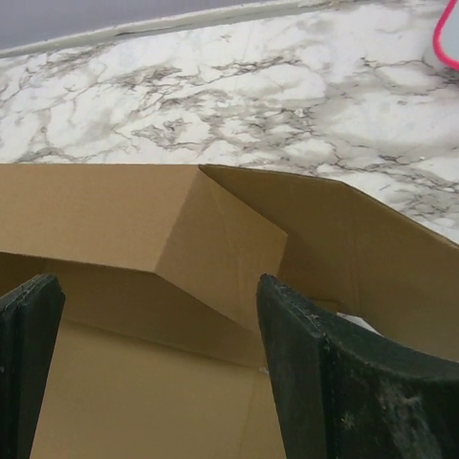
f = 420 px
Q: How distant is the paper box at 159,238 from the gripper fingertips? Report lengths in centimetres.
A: Measured from the fingertips, the paper box at 159,238 is 3.3 centimetres away.
